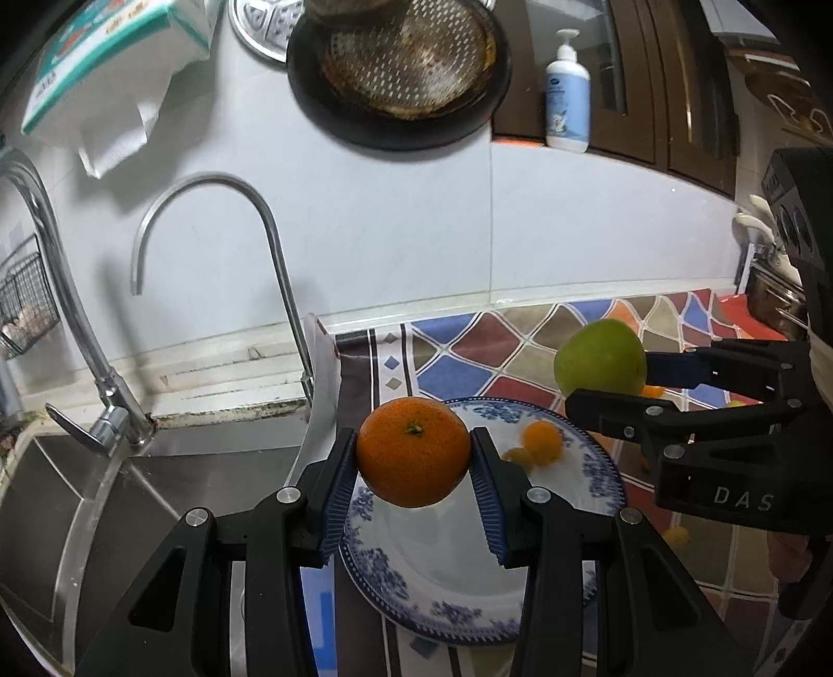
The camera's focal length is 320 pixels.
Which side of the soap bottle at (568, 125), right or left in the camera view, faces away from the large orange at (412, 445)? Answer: Right.
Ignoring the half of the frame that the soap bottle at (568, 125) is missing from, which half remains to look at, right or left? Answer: Right.
